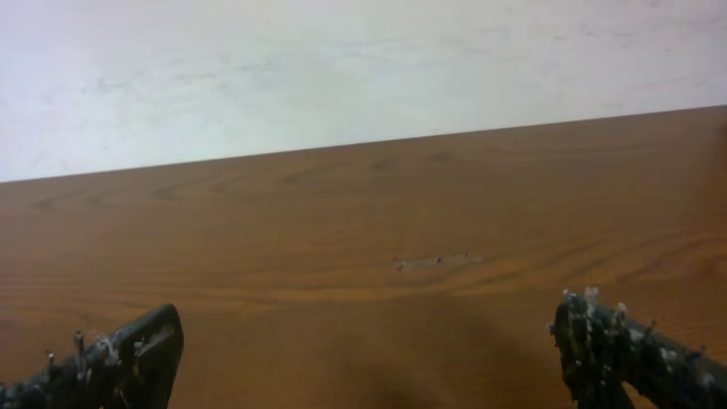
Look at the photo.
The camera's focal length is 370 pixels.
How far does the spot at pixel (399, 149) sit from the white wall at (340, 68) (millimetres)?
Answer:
153
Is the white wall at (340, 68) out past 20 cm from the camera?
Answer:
yes
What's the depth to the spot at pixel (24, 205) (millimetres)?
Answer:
576
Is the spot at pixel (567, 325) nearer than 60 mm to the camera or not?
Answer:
no
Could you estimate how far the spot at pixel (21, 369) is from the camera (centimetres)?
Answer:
30.6
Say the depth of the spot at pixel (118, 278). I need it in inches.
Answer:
15.4
